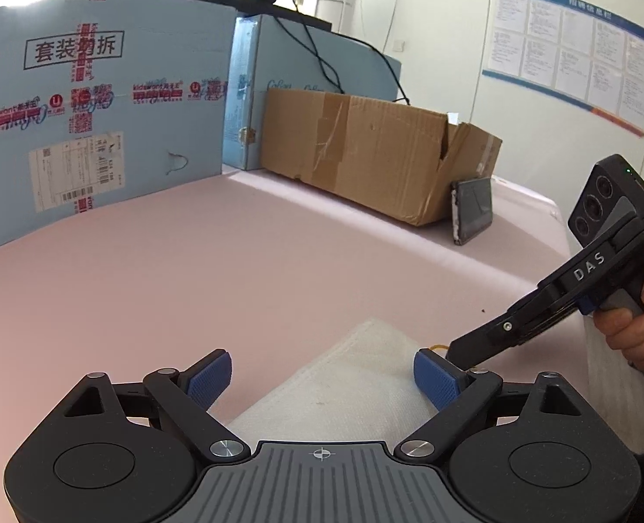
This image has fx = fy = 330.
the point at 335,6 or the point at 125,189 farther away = point at 335,6
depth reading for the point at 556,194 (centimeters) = 160
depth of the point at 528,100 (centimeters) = 151
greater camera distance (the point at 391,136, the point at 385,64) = point at 385,64
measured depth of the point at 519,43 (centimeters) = 140
